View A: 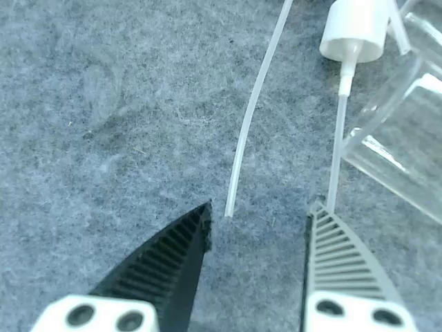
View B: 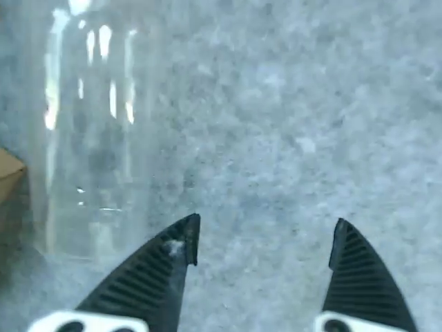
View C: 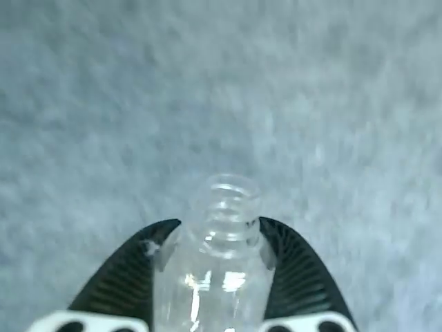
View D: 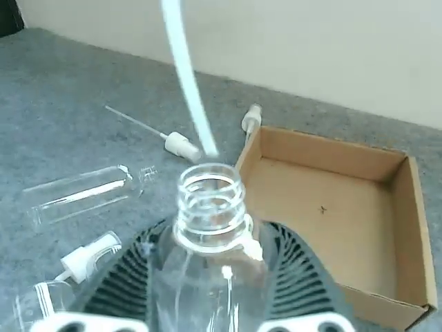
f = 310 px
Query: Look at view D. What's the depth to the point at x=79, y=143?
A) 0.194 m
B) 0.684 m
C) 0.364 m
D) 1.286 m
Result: C
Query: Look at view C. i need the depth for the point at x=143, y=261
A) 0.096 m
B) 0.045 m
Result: A
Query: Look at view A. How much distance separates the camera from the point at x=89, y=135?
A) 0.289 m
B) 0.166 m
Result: B
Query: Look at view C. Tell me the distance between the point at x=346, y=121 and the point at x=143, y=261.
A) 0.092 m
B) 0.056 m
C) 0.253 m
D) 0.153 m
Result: A
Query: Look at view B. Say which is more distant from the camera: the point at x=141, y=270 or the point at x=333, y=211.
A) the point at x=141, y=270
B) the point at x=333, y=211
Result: B
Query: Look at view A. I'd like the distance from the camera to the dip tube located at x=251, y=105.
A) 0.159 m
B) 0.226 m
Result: A
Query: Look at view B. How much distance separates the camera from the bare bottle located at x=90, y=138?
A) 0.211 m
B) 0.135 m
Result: B
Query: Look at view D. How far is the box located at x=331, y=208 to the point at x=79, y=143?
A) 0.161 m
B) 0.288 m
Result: B
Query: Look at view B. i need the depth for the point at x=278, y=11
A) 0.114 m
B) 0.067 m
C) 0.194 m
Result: A
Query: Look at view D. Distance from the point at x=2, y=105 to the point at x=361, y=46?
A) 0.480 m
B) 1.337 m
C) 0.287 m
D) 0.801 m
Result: A
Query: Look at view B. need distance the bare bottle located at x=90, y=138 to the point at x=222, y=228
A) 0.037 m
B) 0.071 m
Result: B
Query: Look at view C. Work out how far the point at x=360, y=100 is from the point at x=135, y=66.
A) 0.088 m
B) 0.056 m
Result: A
